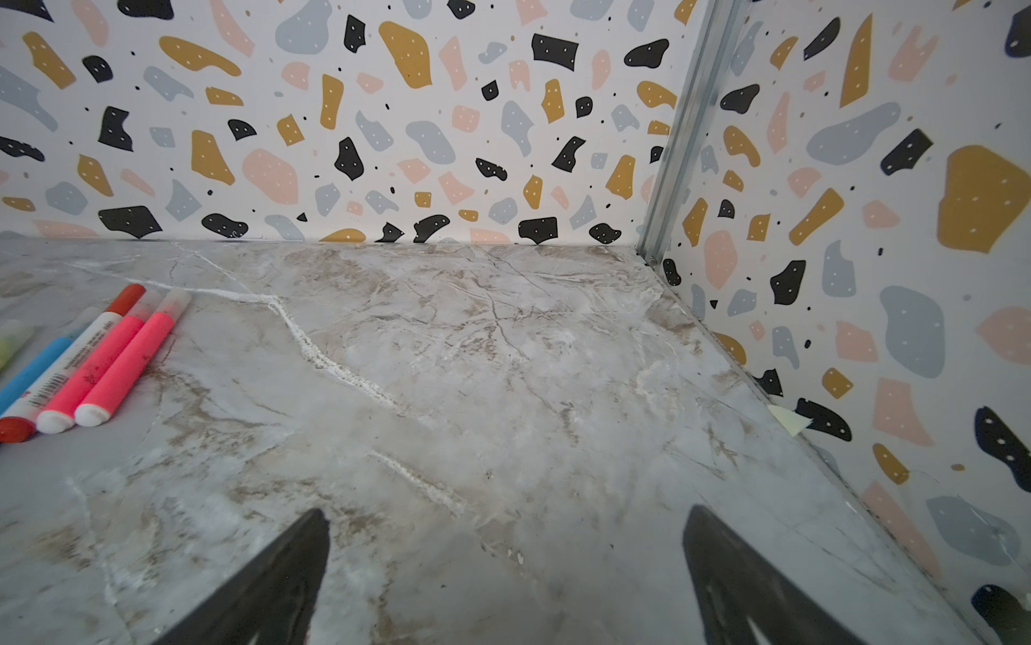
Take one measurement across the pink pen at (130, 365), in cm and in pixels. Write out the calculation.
Physical size: about 12.8 cm
Endpoints: (83, 425), (188, 294)
Size in pixels = sqrt((188 - 83)^2 + (425 - 294)^2) = 168 px
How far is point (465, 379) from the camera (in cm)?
28.0
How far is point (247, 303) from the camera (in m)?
0.331
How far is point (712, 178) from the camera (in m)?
0.436
